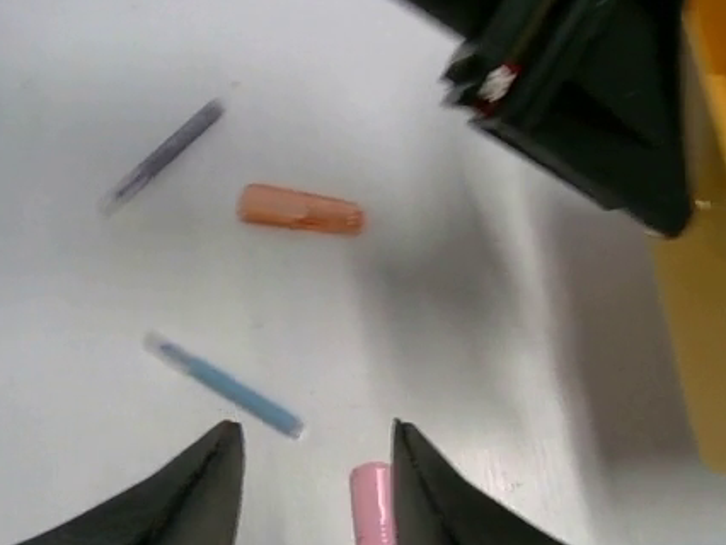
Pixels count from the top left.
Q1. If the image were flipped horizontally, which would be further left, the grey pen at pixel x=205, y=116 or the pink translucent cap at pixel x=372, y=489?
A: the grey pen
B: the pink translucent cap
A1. B: the pink translucent cap

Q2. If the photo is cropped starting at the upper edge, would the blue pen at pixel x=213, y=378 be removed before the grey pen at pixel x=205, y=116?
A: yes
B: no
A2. B: no

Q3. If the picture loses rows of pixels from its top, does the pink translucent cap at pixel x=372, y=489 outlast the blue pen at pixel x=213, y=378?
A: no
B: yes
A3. B: yes

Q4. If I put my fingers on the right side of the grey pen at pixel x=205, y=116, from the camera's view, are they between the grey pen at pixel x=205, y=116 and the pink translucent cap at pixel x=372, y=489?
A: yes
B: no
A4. A: yes

